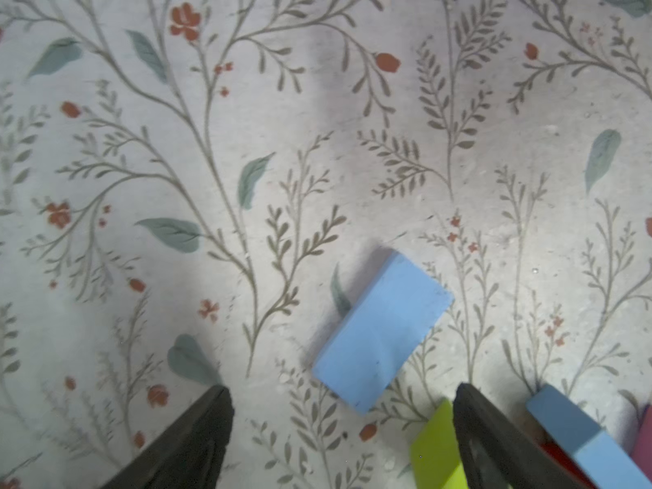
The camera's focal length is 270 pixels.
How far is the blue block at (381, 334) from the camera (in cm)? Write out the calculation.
Actual size ~ 2.8 cm
Endpoints: (350, 310), (409, 355)
Size in the image = sqrt((409 - 350)**2 + (355 - 310)**2) = 74 px
Depth = focal length * actual size / size in the image = 270 * 2.8 / 74 = 10.2 cm
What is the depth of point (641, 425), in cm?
11.4
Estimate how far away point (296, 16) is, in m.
0.111
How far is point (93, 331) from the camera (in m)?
0.127
